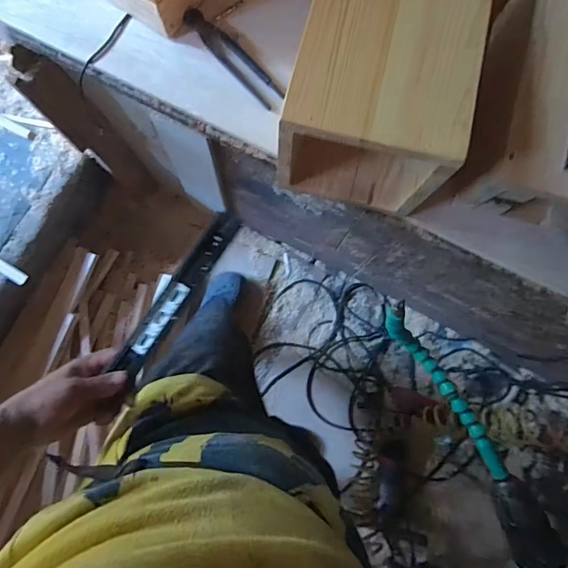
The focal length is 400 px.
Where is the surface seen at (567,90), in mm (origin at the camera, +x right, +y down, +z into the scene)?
(321, -222, 451)

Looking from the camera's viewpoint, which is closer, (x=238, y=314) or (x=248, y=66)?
(x=248, y=66)

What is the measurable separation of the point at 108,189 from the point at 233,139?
2.693 ft

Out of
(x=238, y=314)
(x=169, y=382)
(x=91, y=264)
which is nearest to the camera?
(x=169, y=382)

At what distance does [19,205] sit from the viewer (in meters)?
1.033

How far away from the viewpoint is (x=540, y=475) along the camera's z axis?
131.9 centimetres

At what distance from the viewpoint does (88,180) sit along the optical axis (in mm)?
1149

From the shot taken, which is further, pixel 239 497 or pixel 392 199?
pixel 392 199

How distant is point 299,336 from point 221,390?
811 millimetres

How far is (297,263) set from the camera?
1.396 meters

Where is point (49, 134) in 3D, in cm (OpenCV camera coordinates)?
(-65.4, -41.5, 103.5)

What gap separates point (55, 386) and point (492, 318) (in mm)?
1010

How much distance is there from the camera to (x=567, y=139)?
451mm

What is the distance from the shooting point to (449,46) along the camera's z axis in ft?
1.333

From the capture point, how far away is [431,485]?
53.16 inches

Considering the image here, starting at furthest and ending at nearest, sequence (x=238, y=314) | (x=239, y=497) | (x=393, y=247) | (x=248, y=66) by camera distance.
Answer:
(x=238, y=314), (x=393, y=247), (x=248, y=66), (x=239, y=497)

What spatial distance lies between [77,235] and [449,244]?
3.710 ft

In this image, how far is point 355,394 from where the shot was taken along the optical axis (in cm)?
136.5

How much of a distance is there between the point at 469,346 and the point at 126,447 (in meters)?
1.215

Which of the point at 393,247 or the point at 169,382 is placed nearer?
the point at 169,382

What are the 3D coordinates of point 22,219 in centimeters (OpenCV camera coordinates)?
(-71.0, -17.8, 103.5)

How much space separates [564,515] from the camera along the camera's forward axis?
1.321 metres

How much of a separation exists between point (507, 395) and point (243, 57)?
4.214ft
